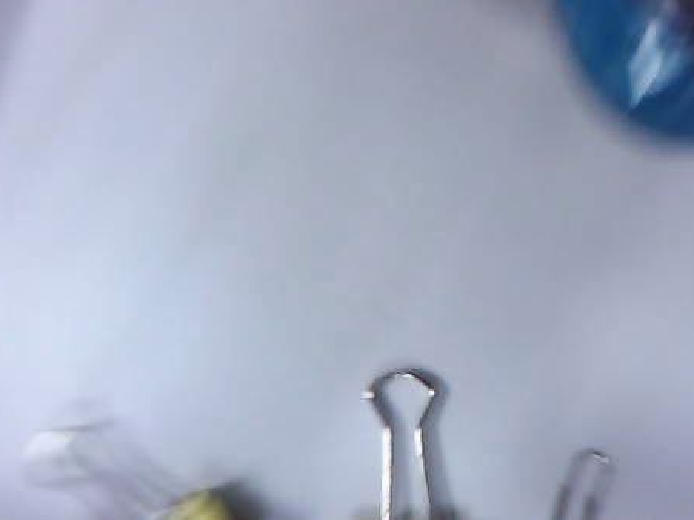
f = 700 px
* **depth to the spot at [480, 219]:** 5.8 inches
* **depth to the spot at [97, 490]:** 6.1 inches
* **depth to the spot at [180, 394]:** 6.0 inches
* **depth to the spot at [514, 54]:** 5.7 inches
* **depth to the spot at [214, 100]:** 6.0 inches
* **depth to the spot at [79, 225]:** 6.2 inches
